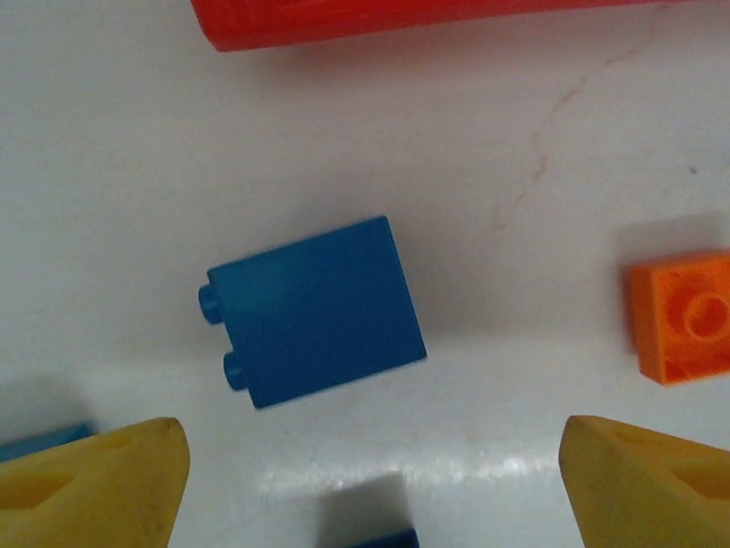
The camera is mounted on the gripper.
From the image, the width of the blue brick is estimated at 38 millimeters.
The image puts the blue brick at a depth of 92 millimeters.
